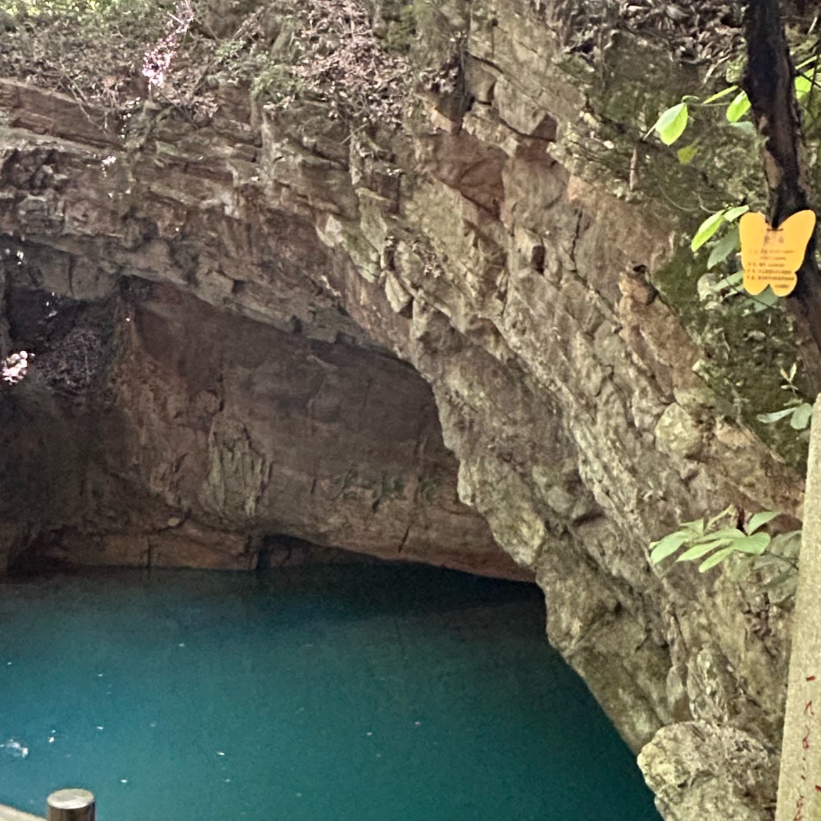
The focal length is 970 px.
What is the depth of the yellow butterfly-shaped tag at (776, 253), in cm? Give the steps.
Edges: (757, 212), (757, 294)
Physical span ≈ 18.1 cm
Apparent span = 294 − 212 = 82 px
Depth = focal length × physical span / apparent span = 970 × 18.1 / 82 = 214.1 cm
